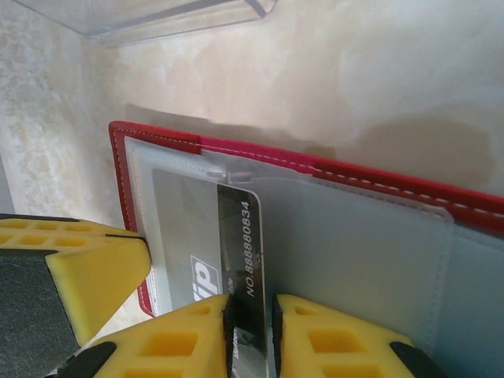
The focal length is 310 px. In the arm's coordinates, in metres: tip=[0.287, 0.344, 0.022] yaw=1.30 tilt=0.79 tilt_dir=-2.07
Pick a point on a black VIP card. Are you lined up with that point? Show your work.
Black VIP card: pixel (240, 228)
Where the gripper would land if it went straight down: (254, 309)
Offset right in the image ≈ -0.003 m
Offset up in the image ≈ 0.026 m
Image right, in the arm's axes = (cos(yaw), sin(yaw)) = (cos(1.30), sin(1.30)) = (0.267, 0.964)
Image up, in the arm's axes = (-sin(yaw), cos(yaw)) = (-0.964, 0.267)
Move = offset right · image right + offset up · image up = -0.003 · (0.267, 0.964) + 0.026 · (-0.964, 0.267) = (-0.026, 0.004) m
New position = tip + move = (0.287, 0.344) + (-0.026, 0.004) = (0.261, 0.348) m
Length of the move = √((-0.026)² + 0.004²) = 0.026 m
Lined up (within 0.02 m)? 0.026 ≥ 0.02, so no
